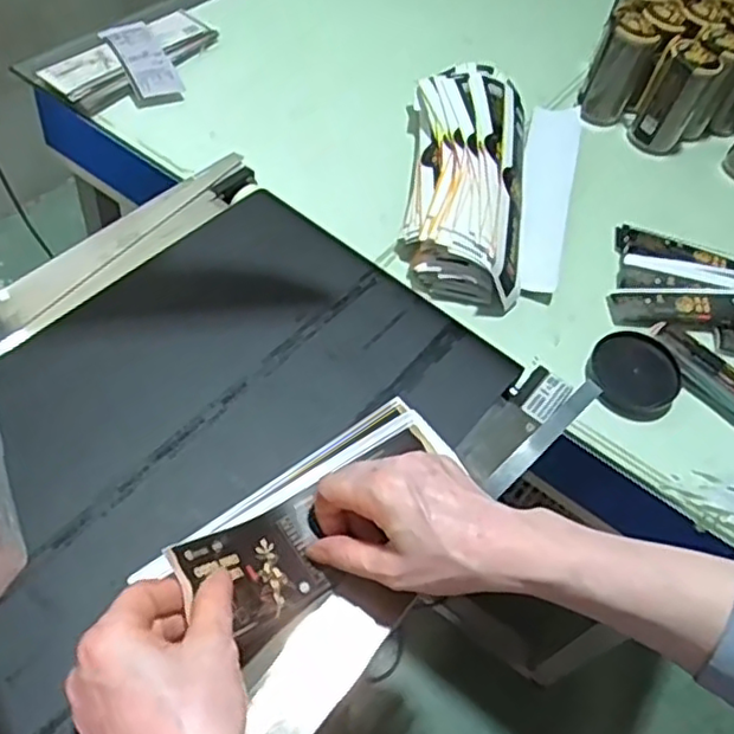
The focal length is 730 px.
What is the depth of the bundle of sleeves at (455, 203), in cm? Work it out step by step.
Opposite edges: (470, 62), (458, 302)
Real size ≈ 28.6 cm
Size in the image = √((470 − 458)² + (302 − 62)²) = 240 px
Depth = focal length × real size / size in the image = 730 × 28.6 / 240 = 87.0 cm
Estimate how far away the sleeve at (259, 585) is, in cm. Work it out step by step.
Opposite edges: (164, 554), (315, 489)
Real size ≈ 10.1 cm
Size in the image = √((315 − 164)² + (554 − 489)²) = 164 px
Depth = focal length × real size / size in the image = 730 × 10.1 / 164 = 45.0 cm
